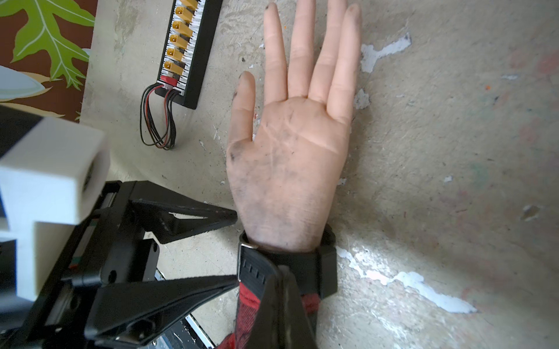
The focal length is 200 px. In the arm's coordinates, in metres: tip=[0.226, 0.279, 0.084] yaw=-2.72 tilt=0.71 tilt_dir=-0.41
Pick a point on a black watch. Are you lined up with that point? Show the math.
Black watch: at (311, 267)
Where the gripper would land, going straight down: (297, 269)
Offset right in the image ≈ 0.005 m
Offset up in the image ≈ 0.000 m
Image right, in the arm's axes = (cos(yaw), sin(yaw)) = (cos(-2.72), sin(-2.72)) = (-0.912, -0.409)
Image up, in the arm's axes = (-sin(yaw), cos(yaw)) = (0.409, -0.912)
Move = offset right × image right + offset up × image up = 0.005 × (-0.912, -0.409) + 0.000 × (0.409, -0.912) = (-0.005, -0.002) m
Goal = tip + move = (0.226, 0.279) + (-0.005, -0.002) = (0.221, 0.277) m
Length of the move = √((-0.005)² + (-0.002)²) = 0.005 m
Lined up (within 0.02 m)? 0.005 < 0.02, so yes
